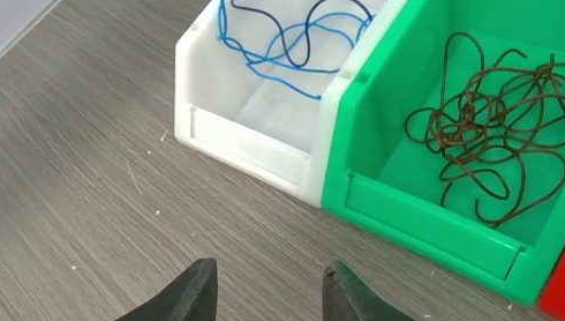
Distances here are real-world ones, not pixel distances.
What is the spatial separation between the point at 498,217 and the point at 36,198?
34.3 centimetres

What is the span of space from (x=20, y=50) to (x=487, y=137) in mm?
452

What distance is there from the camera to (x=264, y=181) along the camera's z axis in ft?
1.02

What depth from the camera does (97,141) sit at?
41.1 cm

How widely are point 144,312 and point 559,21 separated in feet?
0.98

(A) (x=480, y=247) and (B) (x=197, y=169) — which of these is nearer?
(A) (x=480, y=247)

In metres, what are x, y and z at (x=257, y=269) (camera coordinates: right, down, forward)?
(-0.016, 0.069, 0.310)

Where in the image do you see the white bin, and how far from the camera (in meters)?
(249, 147), 0.309 meters

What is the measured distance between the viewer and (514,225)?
273mm

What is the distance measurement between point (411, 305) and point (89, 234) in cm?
23.5

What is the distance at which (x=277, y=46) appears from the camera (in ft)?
1.28

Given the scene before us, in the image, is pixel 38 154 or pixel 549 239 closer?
pixel 549 239

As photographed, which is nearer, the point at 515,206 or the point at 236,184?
the point at 515,206

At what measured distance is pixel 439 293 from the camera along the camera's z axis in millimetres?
271

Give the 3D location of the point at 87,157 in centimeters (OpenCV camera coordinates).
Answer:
(-15.9, -0.2, 40.5)

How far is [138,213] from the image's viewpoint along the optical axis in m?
0.36

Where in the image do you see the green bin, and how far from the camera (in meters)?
(439,222), 0.246 meters

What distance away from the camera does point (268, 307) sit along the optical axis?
294 mm

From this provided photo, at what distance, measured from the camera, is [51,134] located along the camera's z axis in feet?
1.42
